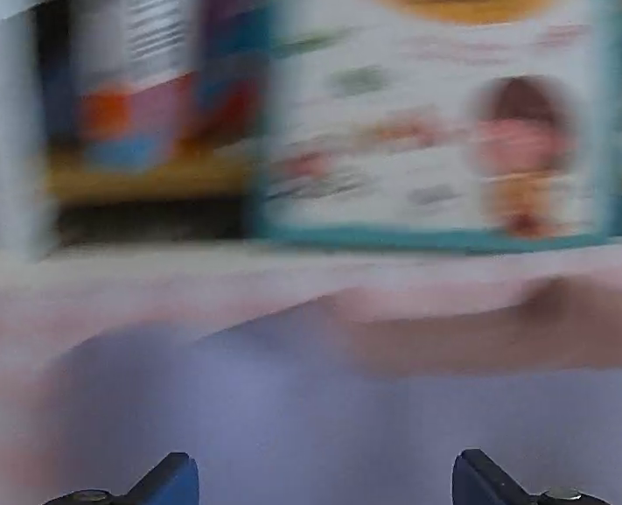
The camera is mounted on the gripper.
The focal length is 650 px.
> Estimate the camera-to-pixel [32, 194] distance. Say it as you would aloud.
Four hundred six millimetres
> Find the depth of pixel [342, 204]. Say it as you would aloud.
Four hundred five millimetres
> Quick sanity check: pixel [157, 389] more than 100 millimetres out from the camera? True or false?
True
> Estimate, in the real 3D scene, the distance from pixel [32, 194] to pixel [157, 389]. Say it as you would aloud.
Two hundred twenty-four millimetres
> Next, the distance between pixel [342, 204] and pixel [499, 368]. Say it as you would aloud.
One hundred sixty millimetres
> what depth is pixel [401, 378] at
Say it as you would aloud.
Two hundred seventy-three millimetres
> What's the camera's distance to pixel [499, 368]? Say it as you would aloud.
Two hundred eighty-four millimetres
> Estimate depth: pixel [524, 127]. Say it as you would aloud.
Four hundred eight millimetres
